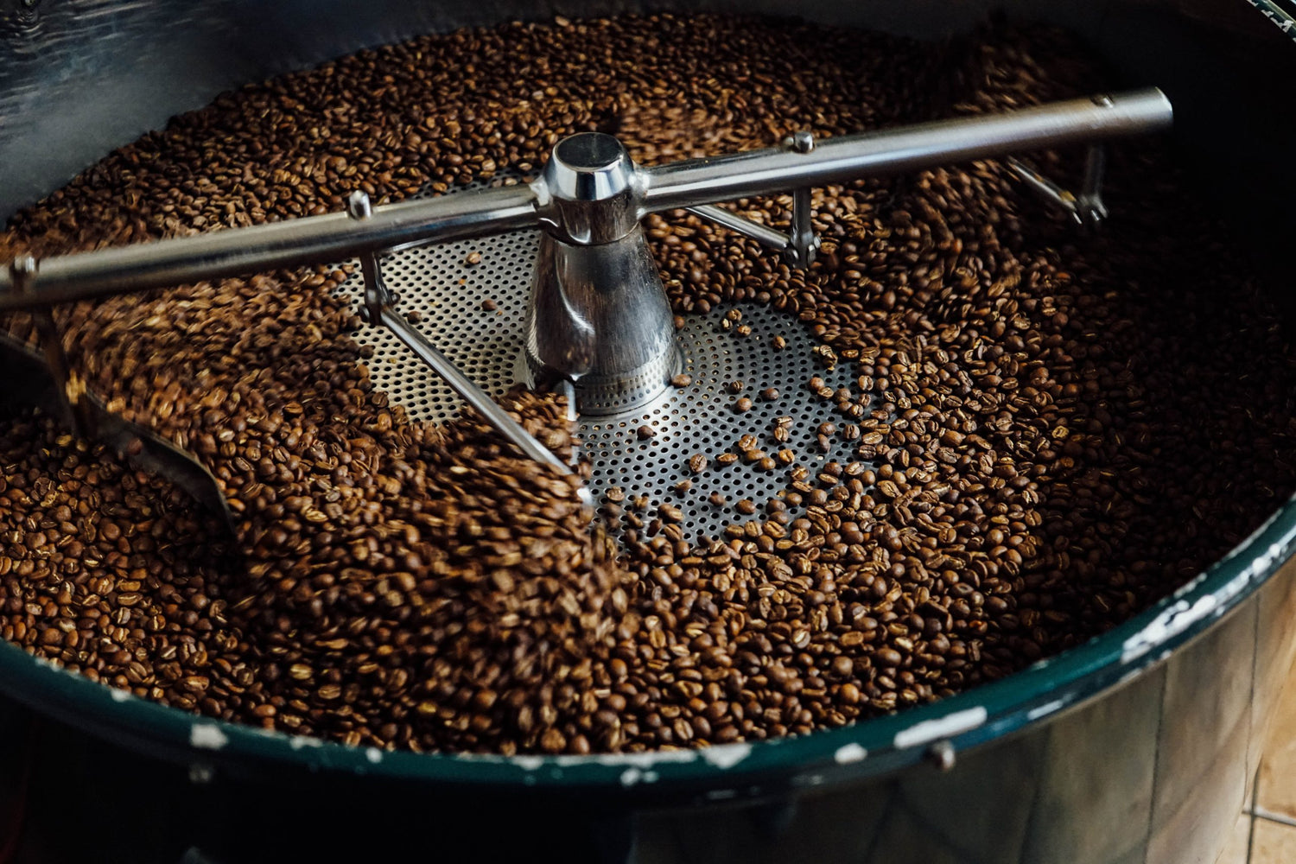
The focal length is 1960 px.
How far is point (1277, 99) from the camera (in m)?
1.115
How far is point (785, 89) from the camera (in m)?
1.321
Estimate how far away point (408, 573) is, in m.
1.003
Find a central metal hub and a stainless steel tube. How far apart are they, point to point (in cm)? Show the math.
Central metal hub: pixel (598, 285), depth ≈ 107.8 cm
Stainless steel tube: pixel (905, 150), depth ≈ 104.7 cm
Gap in the image plane ≈ 17.9 cm
Depth gap = 107.8 − 104.7 = 3.1 cm
Total distance = √(gap in the image plane² + depth gap²) = √(17.9² + 3.1²) = 18.2 cm
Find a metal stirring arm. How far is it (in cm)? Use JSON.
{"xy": [435, 357], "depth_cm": 105.3}
